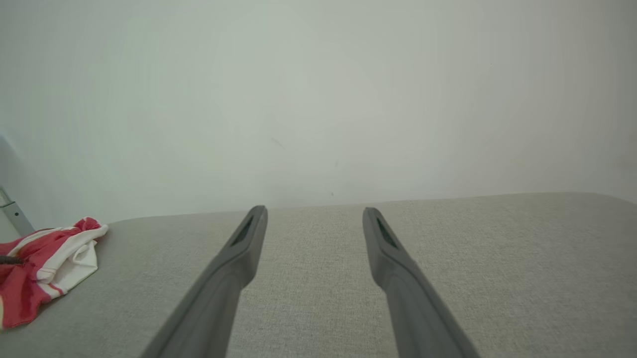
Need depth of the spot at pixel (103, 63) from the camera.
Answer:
648 millimetres
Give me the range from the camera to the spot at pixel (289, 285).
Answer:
266 millimetres
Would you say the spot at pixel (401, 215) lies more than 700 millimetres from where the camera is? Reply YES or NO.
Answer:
NO
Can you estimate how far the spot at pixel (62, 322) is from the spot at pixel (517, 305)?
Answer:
501 millimetres
